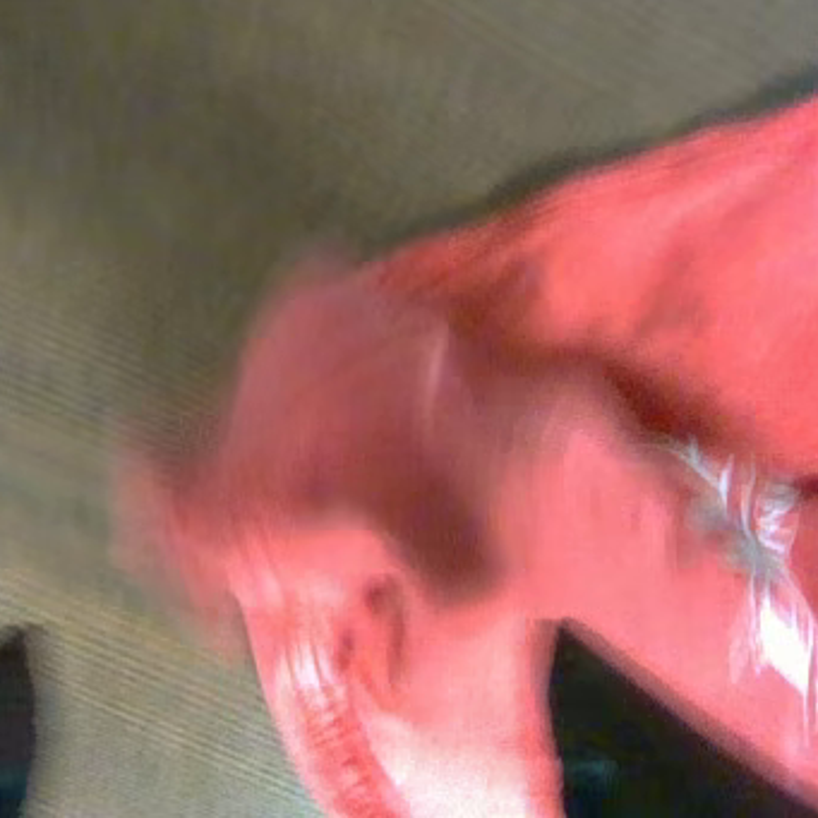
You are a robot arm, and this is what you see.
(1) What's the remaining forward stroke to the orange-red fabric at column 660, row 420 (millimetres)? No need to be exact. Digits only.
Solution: 103
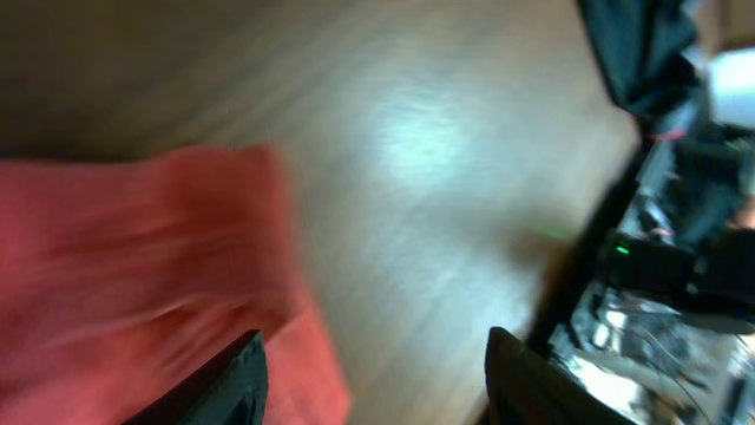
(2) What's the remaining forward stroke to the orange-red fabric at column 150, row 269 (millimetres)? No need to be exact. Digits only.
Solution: 66
